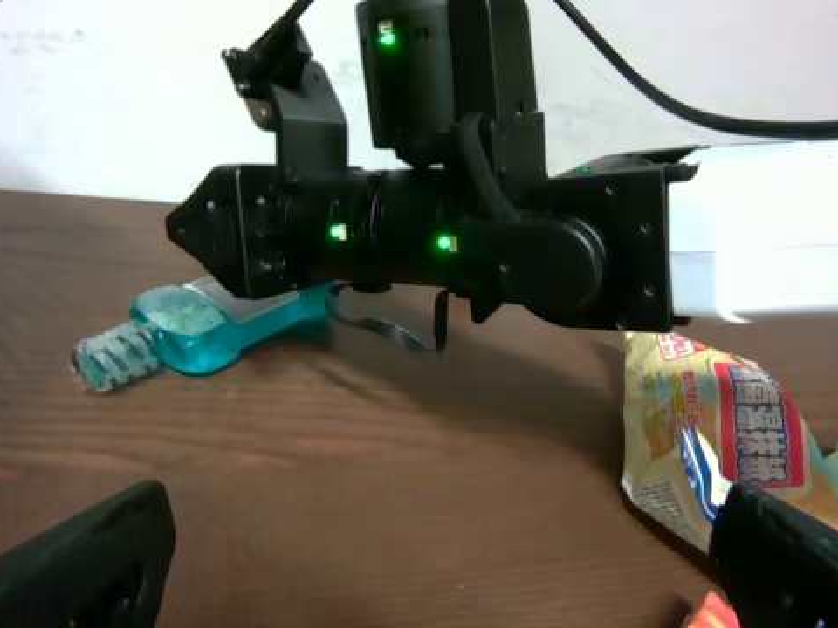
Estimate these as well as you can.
The lateral shift required before the jaws line up with the snack bag at column 702, row 389 is 16 cm to the right.
Along the gripper's pointing direction, the bottle at column 194, row 325 lies ahead of the fingertips by 24 cm.
Centering the tool tip on the bottle at column 194, row 325 calls for a sideways translation of 15 cm to the left.
The forward offset of the snack bag at column 702, row 389 from the gripper's fingertips along the gripper's axis is 22 cm.
